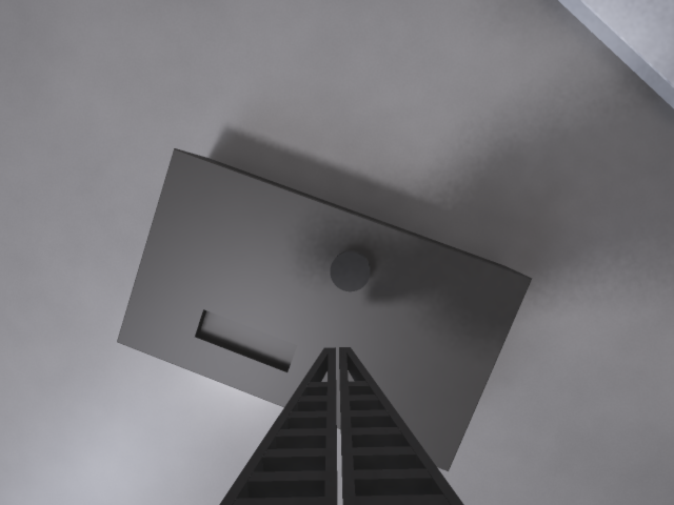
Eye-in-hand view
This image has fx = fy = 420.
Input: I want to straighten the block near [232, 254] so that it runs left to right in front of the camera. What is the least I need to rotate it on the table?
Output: 20 deg.
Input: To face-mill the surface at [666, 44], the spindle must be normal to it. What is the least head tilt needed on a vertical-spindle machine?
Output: 0 deg.
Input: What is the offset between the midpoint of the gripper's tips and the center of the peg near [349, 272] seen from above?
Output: 0.02 m.
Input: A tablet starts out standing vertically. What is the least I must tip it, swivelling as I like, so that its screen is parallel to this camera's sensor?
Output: 82 deg.
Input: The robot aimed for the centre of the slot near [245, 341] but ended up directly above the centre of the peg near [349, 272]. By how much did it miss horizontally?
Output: 0.05 m.
